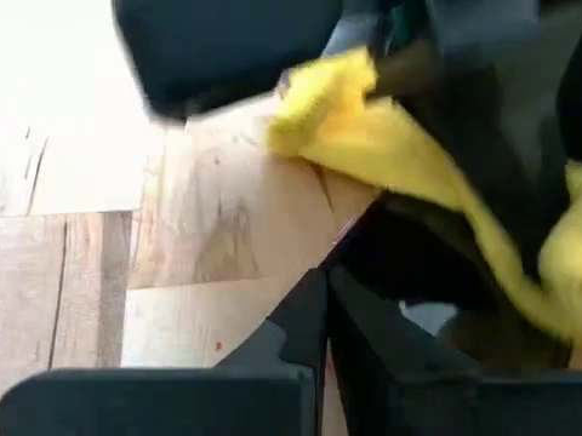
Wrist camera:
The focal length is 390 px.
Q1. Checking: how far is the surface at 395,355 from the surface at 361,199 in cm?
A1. approx. 10 cm

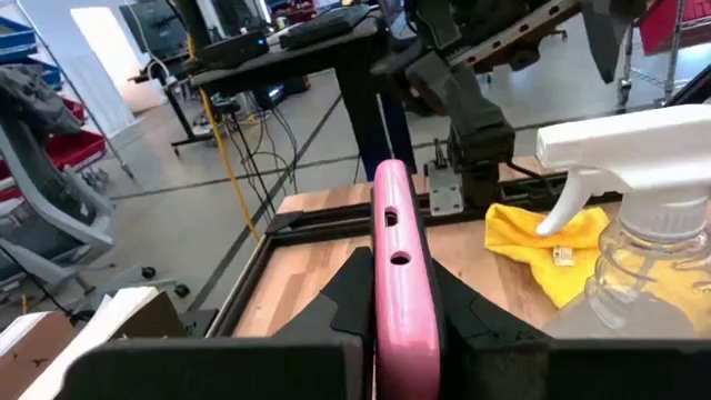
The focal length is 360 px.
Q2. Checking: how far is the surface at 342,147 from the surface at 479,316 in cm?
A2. approx. 291 cm

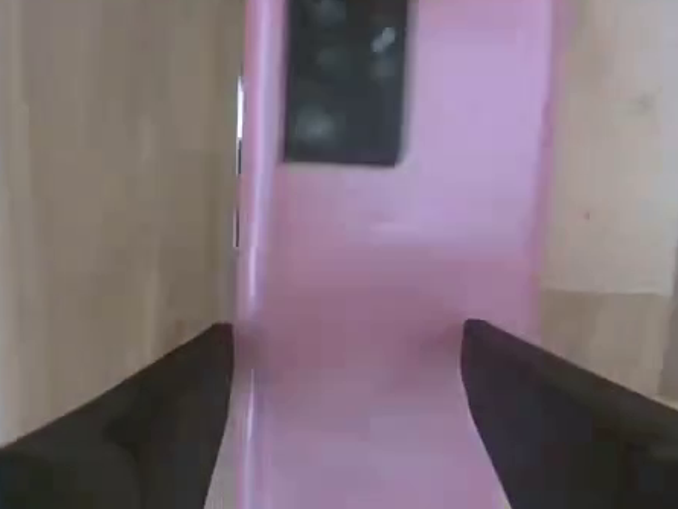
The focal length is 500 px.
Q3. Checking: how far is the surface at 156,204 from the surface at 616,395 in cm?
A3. approx. 9 cm

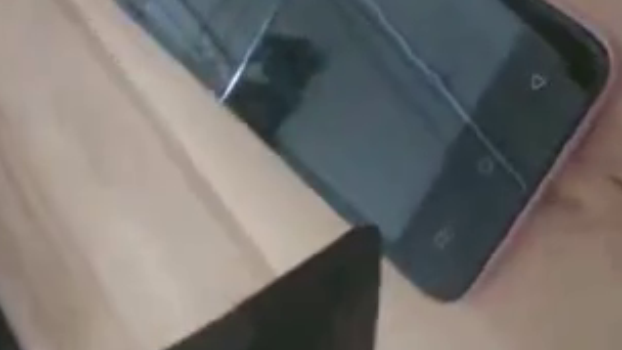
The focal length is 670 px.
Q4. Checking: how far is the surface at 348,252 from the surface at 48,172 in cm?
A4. approx. 21 cm

